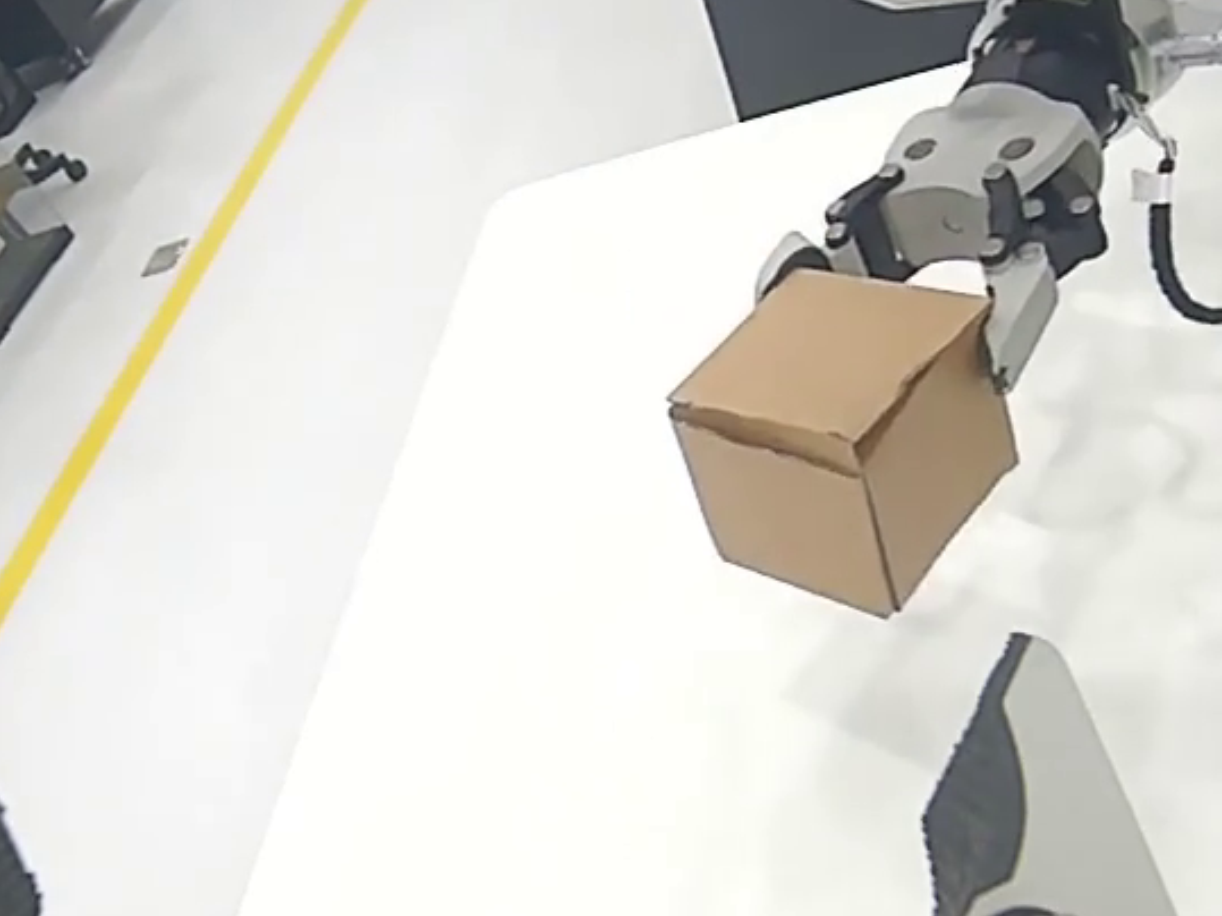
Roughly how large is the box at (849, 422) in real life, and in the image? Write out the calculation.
Real size ≈ 12.1 cm
Edges: (737, 563), (952, 293)
Size in pixels = √((952 - 737)² + (563 - 293)²) = 345 px
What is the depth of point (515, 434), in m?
0.70
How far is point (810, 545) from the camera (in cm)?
39.1
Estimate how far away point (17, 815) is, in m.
1.77
